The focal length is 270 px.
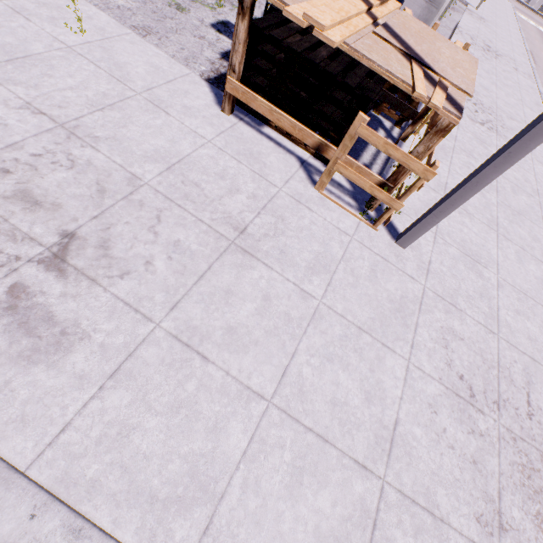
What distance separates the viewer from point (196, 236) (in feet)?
10.2

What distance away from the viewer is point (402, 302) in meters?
3.60

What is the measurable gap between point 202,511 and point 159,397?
2.83ft

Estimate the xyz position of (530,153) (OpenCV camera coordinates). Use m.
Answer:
(7.86, -3.56, 8.23)

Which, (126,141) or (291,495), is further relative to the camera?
(126,141)

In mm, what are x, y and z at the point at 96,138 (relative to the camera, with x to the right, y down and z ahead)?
(-2148, -1628, 3328)

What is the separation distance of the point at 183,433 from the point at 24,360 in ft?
4.41

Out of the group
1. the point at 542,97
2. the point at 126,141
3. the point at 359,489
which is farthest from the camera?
the point at 542,97

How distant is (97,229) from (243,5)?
3.18 meters

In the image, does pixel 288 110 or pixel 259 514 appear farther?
pixel 288 110

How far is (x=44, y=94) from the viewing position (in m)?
3.41

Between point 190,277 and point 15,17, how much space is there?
191 inches

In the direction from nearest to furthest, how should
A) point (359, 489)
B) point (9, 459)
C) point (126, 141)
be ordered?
point (9, 459) → point (359, 489) → point (126, 141)

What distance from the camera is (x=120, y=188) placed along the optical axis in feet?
10.1

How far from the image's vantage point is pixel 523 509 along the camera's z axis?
274 centimetres

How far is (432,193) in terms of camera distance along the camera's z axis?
5.24 m

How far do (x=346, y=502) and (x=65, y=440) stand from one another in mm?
2251

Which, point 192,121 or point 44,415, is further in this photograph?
point 192,121

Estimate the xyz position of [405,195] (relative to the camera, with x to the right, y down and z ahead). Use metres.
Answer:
(1.77, -1.00, 3.57)

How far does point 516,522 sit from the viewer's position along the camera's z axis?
2.65 meters

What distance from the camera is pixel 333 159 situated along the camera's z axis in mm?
3715

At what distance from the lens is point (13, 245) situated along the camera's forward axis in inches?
96.3

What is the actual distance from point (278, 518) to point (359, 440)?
37.7 inches
